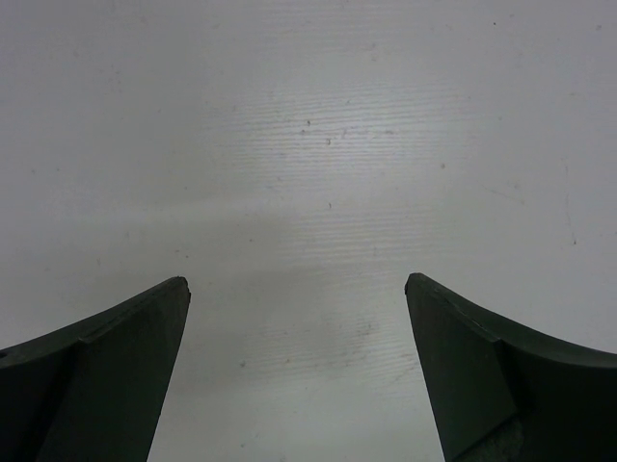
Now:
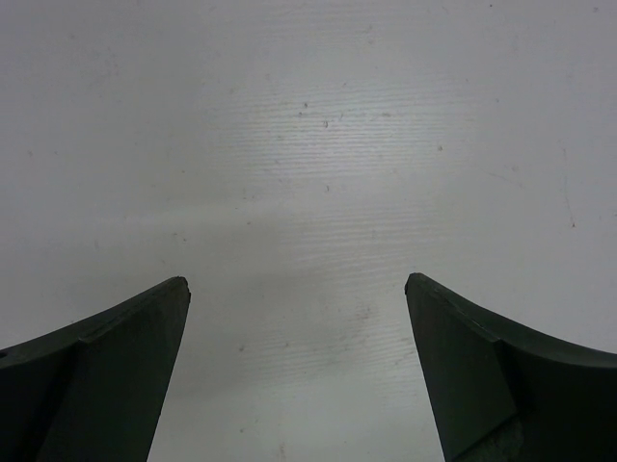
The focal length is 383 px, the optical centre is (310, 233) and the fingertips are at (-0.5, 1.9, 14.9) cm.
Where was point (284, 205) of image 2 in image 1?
[286, 219]
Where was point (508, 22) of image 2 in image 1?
[513, 38]
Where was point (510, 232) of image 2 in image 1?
[511, 248]
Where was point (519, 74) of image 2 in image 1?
[522, 91]
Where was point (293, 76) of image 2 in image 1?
[296, 94]
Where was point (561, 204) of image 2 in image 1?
[562, 220]
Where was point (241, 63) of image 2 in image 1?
[244, 80]
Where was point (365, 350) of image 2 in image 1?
[366, 366]
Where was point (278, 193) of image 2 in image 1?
[280, 209]
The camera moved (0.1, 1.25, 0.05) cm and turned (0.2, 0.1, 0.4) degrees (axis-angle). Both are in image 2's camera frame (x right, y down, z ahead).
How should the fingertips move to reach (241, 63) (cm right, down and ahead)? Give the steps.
In image 1: (244, 80)
Lens distortion: small
With the camera's turn undone = (244, 80) rotated by (-0.2, -0.1, -0.4) degrees = (242, 82)
Shift in y = 82 - 63 = 19 px
Pixels from centre = 82 - 233 = -151 px
Depth = (focal length × move down - pixels from centre × move ahead) / shift = (383 × 1.25 - (-151) × 0.05) / 19 = (478.75 - (-7.55)) / 19 = 486.3 / 19 = 25.6 cm
Right of the camera ≈ -4.7 cm
Down from the camera ≈ -11.5 cm
Offset = (right, down, depth) - fingertips = (-4.7, -11.5, 25.6) - (-0.5, 1.9, 14.9) = (-4.2, -13.4, 10.7) cm
Is that point where the fingertips would close? no
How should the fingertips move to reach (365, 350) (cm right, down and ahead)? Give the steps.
In image 1: (366, 366)
Lens distortion: small
With the camera's turn undone = (366, 366) rotated by (-0.2, -0.1, -0.4) degrees = (366, 367)
Shift in y = 367 - 350 = 17 px
Pixels from centre = 367 - 233 = 134 px
Depth = (focal length × move down - pixels from centre × move ahead) / shift = (383 × 1.25 - 134 × 0.05) / 17 = (478.75 - 6.7) / 17 = 472.05 / 17 = 27.8 cm
Right of the camera = (x - centre x) × depth / focal length = (365 - 310) × 27.8 / 383 = 4.0 cm
Down from the camera = (y - centre y) × depth / focal length = (350 - 233) × 27.8 / 383 = 8.5 cm
Offset = (right, down, depth) - fingertips = (4.0, 8.5, 27.8) - (-0.5, 1.9, 14.9) = (4.5, 6.6, 12.9) cm
Is that point where the fingertips would close? no
